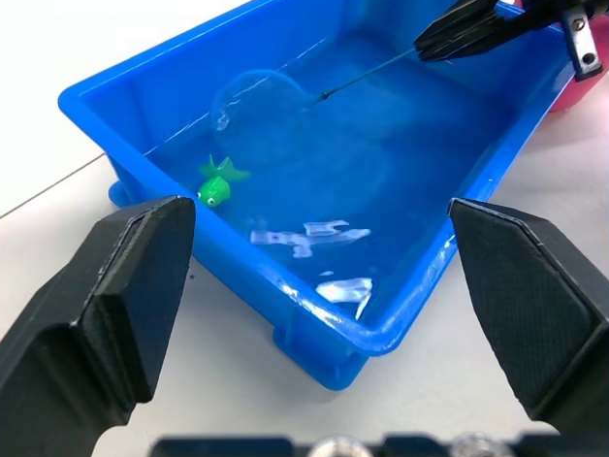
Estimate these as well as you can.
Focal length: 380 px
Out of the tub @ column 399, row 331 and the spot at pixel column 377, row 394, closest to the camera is the tub @ column 399, row 331.
